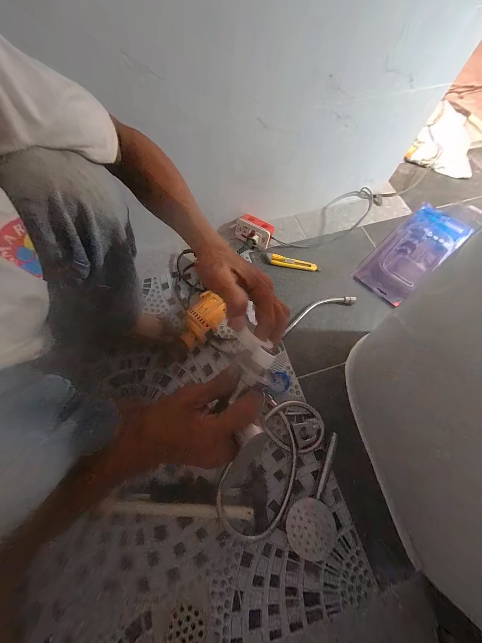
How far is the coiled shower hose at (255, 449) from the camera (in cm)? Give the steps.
Edges: (312, 406), (241, 541)
Actual size across the line of sight ≈ 31.8 cm
Size in the image = √((312 - 241)² + (541 - 406)²) = 153 px
Focal length ≈ 210 px
Distance = focal length × actual size / size in the image = 210 × 31.8 / 153 = 43.6 cm
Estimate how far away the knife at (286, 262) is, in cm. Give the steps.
Edges: (262, 256), (317, 270)
Actual size across the line of sight ≈ 17.3 cm
Size in the image = √((317 - 262)² + (270 - 256)²) = 57 px
Distance = focal length × actual size / size in the image = 210 × 17.3 / 57 = 63.7 cm
